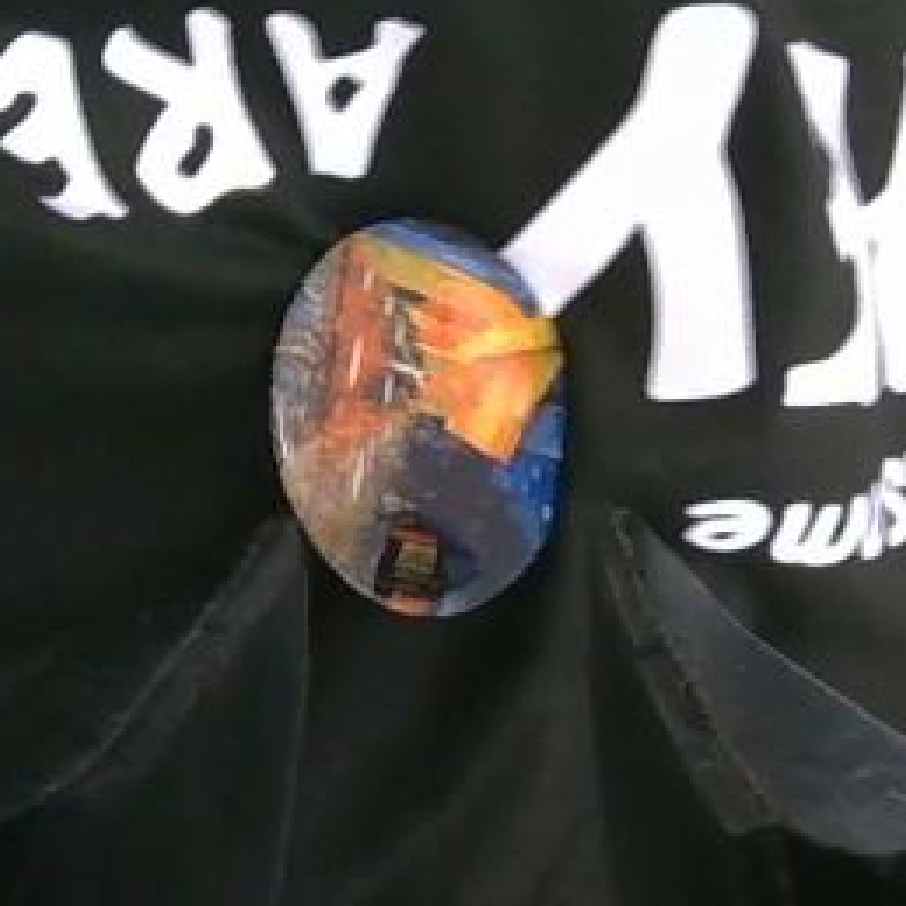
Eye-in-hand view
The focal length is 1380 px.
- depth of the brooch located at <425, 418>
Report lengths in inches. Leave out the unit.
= 5.7
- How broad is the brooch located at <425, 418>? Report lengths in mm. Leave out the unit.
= 32
